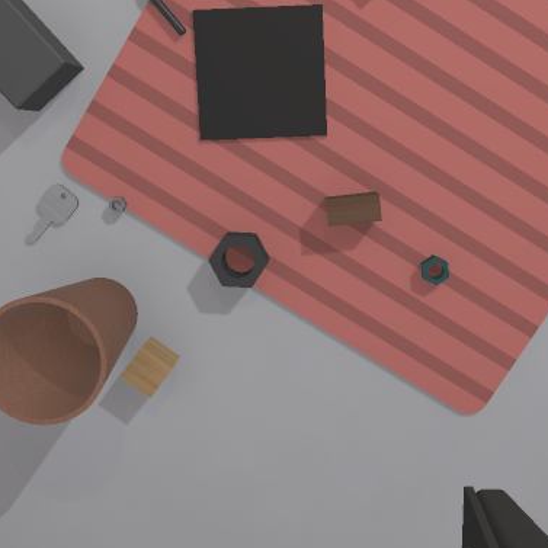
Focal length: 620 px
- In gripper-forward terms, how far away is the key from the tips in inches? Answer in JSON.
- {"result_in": 11.7}
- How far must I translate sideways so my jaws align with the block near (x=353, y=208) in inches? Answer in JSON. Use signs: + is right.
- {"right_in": 1.6}
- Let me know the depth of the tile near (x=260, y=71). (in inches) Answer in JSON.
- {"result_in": 15.2}
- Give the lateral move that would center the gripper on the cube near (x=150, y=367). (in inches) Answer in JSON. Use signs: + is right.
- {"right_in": -3.4}
